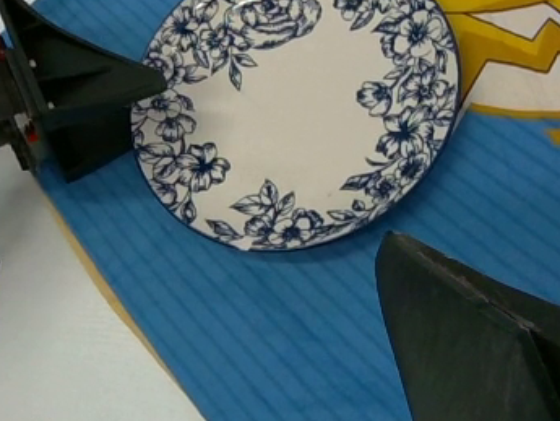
Using depth, how far is the placemat at column 349, row 337 from the plate at column 301, row 99? (Unit: millimeters) Roughly is fine.
152 mm
Any idea how far pixel column 236, row 156 is from pixel column 210, row 82? (Unit: millimeters) Roughly is fine.
61 mm
Depth reading at the placemat at column 349, row 337? (Unit: millimeters) Roughly is fine.
379 mm
Which lies at the greater depth: the plate at column 301, row 99 or pixel column 456, row 350?
the plate at column 301, row 99
